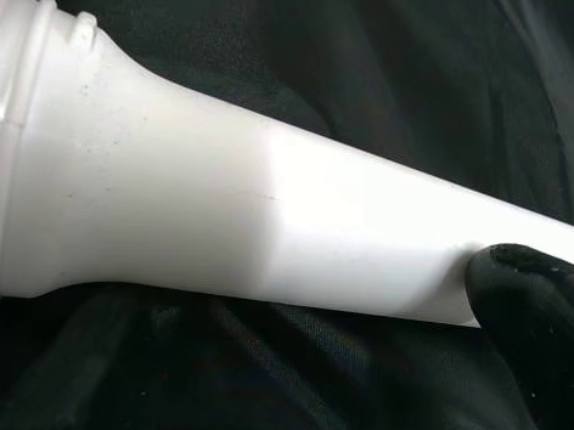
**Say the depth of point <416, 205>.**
approximately 9.8 centimetres

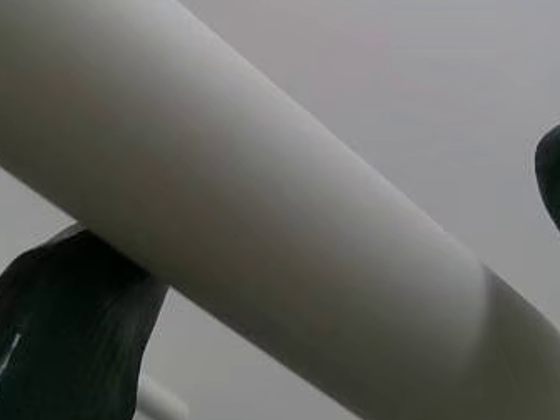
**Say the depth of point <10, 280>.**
approximately 7.4 centimetres

